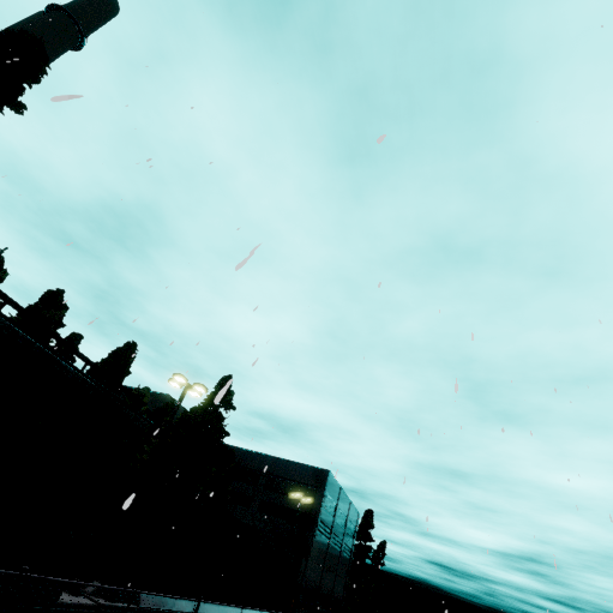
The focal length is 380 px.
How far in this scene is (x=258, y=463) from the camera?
53061mm

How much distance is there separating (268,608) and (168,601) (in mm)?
7636

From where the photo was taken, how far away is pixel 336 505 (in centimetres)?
5463

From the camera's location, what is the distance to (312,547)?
45487 millimetres

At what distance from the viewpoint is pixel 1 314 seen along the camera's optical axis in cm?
559

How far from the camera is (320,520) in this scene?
48.5 m

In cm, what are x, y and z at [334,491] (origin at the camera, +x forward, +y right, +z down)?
(5326, 361, 2557)

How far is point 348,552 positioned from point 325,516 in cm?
1846

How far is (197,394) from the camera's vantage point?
875 inches

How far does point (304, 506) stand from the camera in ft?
158

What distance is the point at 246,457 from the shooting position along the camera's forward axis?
54.0m

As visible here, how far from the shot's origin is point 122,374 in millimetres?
33588

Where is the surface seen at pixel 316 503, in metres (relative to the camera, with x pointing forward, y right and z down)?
(47.95, 1.03, 24.55)

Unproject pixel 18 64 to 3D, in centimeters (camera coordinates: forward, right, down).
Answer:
(1482, -1168, -975)
